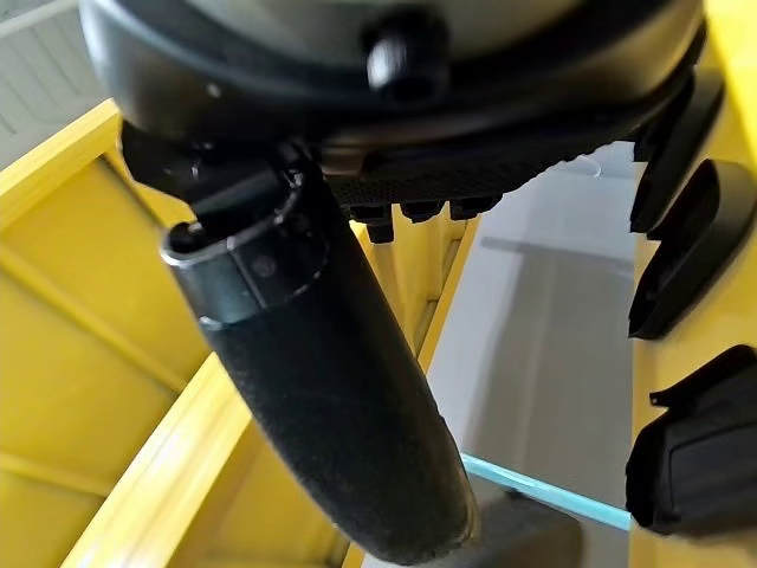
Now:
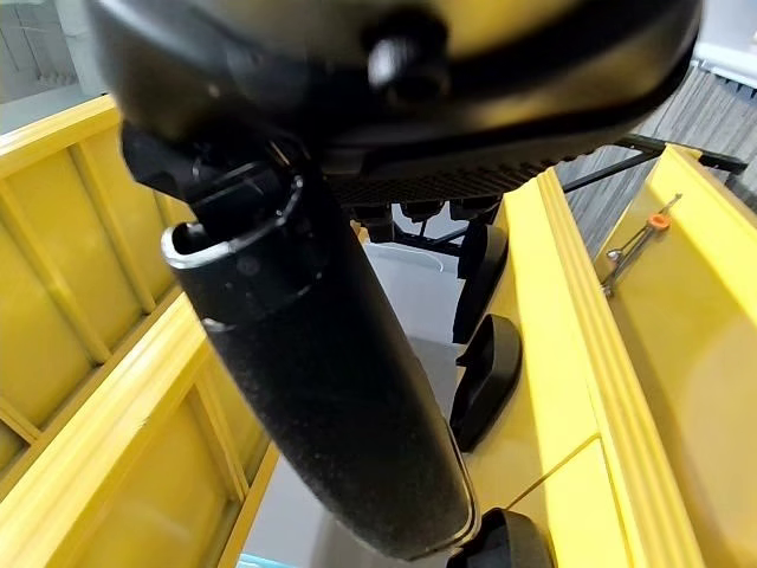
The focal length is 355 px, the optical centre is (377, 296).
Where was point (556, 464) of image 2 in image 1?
out of view
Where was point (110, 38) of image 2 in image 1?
on the gripper
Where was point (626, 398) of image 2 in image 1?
out of view
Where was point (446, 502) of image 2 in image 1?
on the gripper
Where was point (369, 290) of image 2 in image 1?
on the gripper
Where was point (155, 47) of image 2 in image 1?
on the gripper
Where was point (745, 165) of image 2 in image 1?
out of view
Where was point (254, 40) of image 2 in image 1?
on the gripper
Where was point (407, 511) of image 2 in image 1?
on the gripper
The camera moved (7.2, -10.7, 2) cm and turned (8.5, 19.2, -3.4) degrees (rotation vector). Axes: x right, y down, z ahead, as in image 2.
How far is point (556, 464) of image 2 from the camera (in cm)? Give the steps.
Same point in image 1: out of view, so can't triangulate
Estimated depth ≈ 34.0 cm
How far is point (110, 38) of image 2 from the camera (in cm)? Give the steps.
Same point in image 1: it moves with the camera, so can't triangulate
Estimated depth ≈ 4.2 cm
